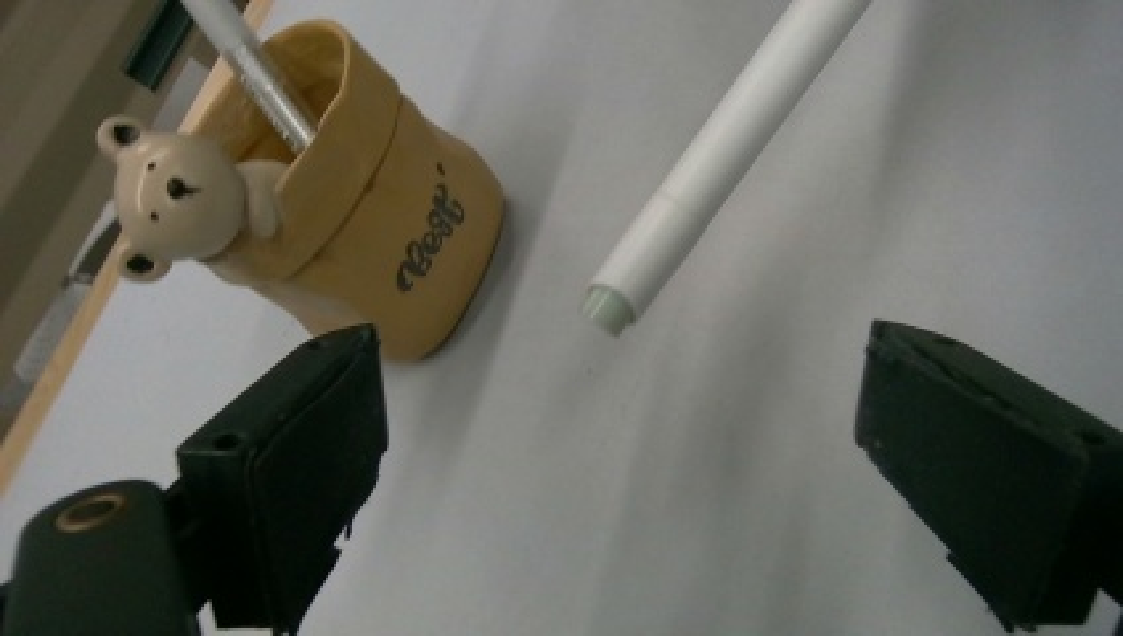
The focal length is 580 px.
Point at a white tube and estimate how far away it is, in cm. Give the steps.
Pixel: (806, 38)
Edges: (697, 136), (745, 170)
Span in pixels = sqrt((745 - 697)**2 + (170 - 136)**2) = 59 px
True span ~ 1.1 cm
Depth = focal length * true span / span in pixels = 580 * 1.1 / 59 = 10.8 cm
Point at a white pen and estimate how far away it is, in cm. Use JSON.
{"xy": [263, 86], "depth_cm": 16.9}
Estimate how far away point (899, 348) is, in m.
0.080
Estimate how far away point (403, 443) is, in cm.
19.3
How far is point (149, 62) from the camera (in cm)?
125.6
